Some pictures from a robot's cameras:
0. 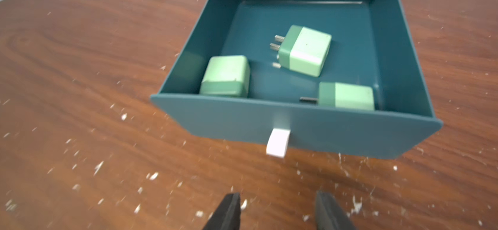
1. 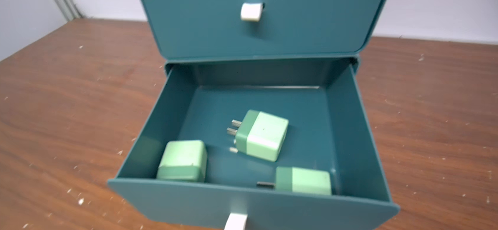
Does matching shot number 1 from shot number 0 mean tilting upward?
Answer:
yes
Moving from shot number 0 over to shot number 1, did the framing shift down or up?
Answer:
up
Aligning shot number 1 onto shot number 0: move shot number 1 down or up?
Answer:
up
